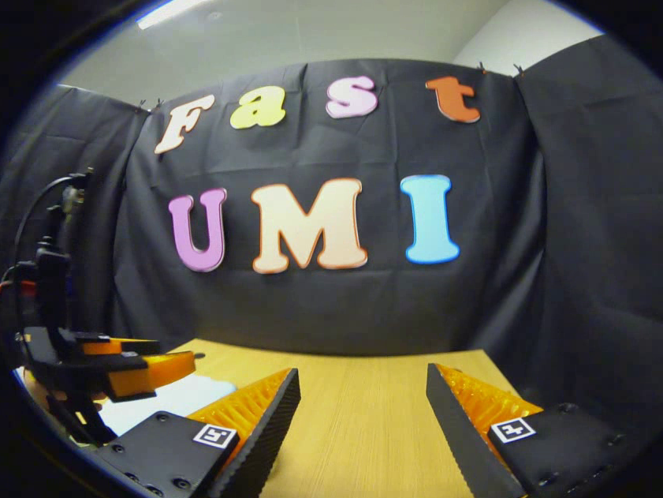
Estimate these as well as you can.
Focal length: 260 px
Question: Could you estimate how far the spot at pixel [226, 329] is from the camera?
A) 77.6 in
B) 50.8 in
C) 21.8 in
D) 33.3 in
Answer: D

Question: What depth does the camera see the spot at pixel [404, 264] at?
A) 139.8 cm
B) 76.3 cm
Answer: B

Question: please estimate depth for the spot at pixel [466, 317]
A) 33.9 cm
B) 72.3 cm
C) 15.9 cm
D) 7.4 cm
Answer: B

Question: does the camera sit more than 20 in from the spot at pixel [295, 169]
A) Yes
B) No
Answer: A

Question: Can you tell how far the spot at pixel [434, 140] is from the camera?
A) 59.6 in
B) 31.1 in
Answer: B

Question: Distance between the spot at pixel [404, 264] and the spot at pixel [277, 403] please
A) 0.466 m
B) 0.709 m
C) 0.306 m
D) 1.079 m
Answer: B

